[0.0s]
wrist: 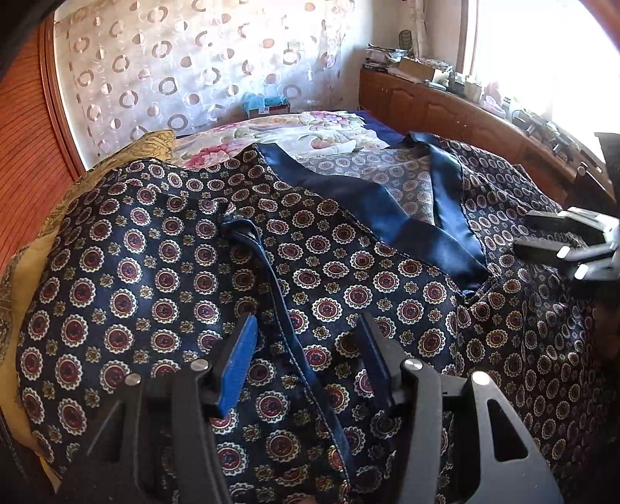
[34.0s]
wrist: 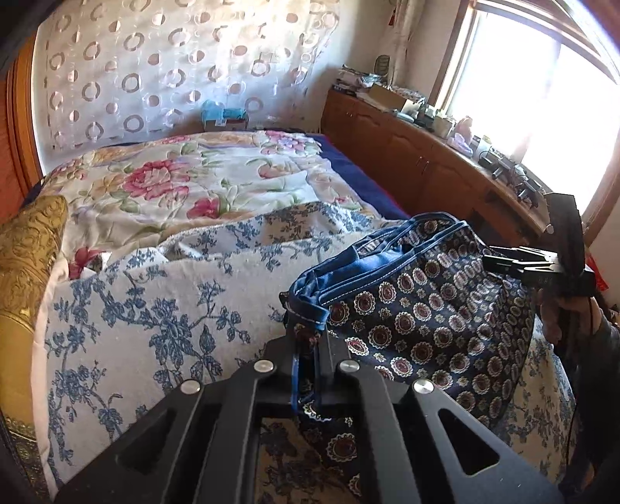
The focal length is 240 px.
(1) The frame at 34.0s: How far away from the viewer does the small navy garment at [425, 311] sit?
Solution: 16.2 cm
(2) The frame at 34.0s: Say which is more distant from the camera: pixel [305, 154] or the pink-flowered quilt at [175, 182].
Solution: pixel [305, 154]
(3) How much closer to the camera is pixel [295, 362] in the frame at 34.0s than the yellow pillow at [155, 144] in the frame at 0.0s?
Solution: 9.7 cm
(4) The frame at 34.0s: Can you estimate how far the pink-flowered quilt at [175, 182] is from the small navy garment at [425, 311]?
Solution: 80.0 cm
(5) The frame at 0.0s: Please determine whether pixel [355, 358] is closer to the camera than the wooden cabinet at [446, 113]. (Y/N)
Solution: Y
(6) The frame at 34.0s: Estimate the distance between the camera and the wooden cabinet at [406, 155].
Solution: 126.5 cm
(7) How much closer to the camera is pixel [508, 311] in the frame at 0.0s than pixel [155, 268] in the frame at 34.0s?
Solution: 4.4 cm
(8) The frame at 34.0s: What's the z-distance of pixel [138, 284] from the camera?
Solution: 14.2 cm
